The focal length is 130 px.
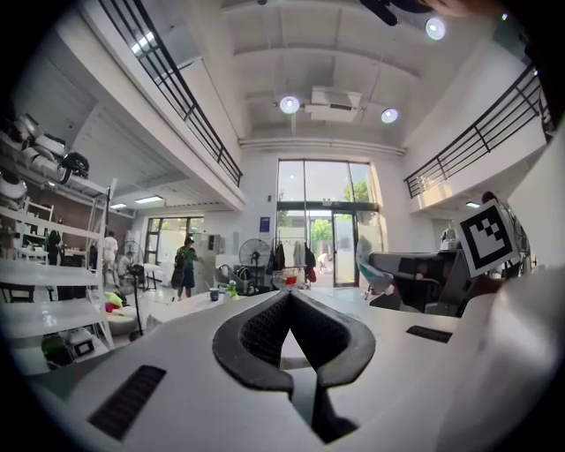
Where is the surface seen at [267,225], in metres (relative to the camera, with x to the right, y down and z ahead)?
(-0.534, 0.010, 3.862)

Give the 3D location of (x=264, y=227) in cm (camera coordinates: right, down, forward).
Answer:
(-63.7, 6.2, 385.3)

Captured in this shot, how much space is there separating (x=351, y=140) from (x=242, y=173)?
3843mm

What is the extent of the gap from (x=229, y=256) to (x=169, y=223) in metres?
3.247

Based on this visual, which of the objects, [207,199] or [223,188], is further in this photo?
[207,199]

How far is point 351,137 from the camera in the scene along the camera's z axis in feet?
13.484

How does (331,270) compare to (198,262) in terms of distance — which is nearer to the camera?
(198,262)

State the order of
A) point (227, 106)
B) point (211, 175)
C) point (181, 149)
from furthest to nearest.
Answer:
1. point (227, 106)
2. point (211, 175)
3. point (181, 149)

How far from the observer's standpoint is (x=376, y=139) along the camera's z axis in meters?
4.098

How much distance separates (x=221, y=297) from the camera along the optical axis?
38.05 inches

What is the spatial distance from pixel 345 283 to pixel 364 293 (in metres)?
0.775

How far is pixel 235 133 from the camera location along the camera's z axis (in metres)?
3.636

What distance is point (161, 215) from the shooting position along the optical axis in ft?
13.618

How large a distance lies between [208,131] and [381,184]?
5.333 metres

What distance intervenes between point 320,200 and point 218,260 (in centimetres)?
352.3

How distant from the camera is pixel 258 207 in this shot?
13.063 feet

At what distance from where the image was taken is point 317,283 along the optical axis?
147.83 inches

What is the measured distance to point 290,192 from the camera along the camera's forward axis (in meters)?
4.282

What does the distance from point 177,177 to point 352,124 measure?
229.84 inches

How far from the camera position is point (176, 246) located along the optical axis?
3.999 m

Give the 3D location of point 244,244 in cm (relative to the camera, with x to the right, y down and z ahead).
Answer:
(-110.1, 49.5, 337.7)

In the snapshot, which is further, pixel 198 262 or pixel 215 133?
pixel 198 262

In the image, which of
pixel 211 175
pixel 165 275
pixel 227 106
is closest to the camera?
pixel 211 175
